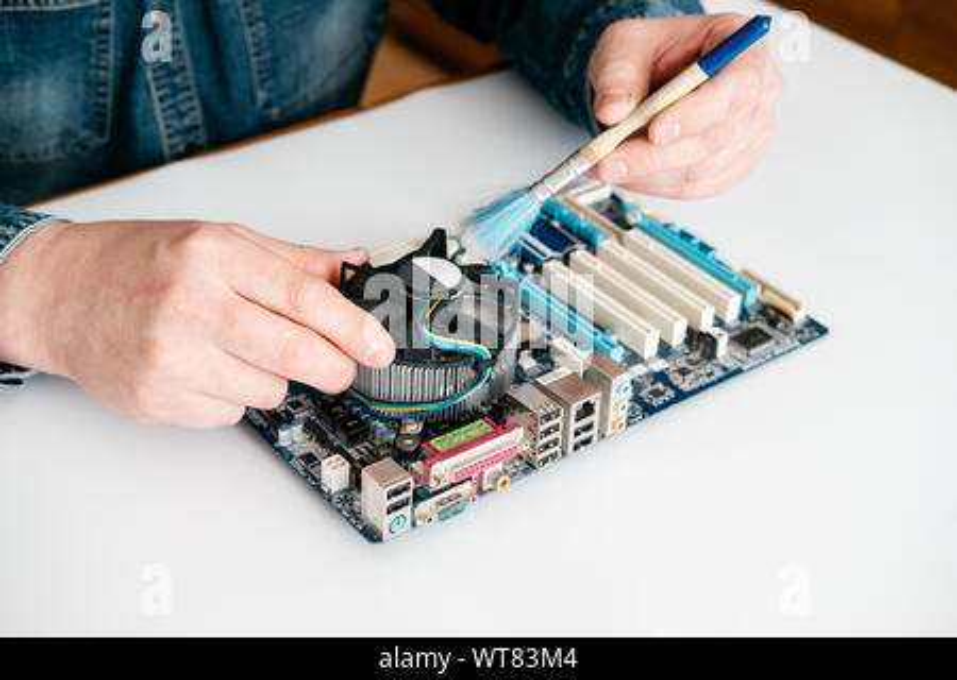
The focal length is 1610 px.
longest side of the brush handle ... 13 centimetres
the cpu cooler aperture needed ... 8 centimetres
the paintbrush overall length ... 21 centimetres
length (the blue plastic connector near [694, 253]) ... 9 centimetres
